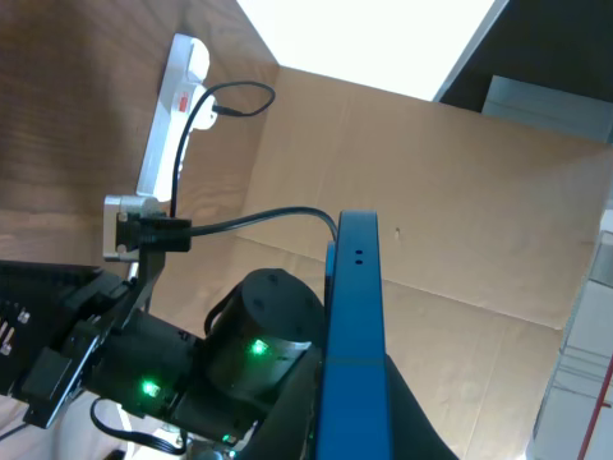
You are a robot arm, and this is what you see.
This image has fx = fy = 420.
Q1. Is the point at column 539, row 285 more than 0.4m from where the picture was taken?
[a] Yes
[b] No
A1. a

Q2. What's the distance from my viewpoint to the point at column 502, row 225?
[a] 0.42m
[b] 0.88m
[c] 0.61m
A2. b

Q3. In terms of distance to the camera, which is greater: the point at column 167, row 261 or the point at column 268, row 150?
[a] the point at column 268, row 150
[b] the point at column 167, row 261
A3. a

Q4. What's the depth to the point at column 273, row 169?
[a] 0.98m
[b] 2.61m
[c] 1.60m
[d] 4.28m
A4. a

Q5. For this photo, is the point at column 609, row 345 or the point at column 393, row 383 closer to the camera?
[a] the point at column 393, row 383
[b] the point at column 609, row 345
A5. a

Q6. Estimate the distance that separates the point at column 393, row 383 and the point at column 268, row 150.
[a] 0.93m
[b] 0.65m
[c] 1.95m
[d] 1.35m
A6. a

